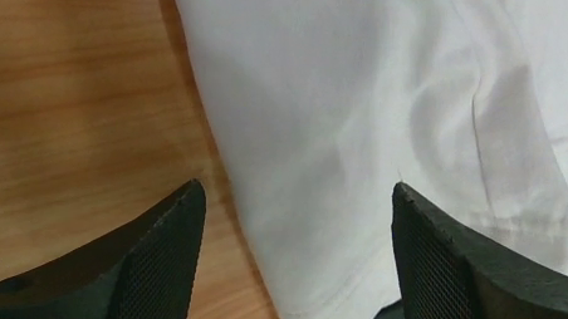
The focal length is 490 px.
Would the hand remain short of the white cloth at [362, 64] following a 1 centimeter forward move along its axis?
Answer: Yep
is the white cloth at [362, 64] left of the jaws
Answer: Nope
